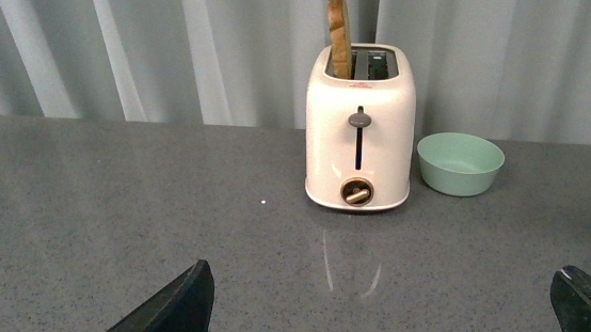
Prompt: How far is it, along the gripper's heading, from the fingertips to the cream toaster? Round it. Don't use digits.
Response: Thirty-five centimetres.

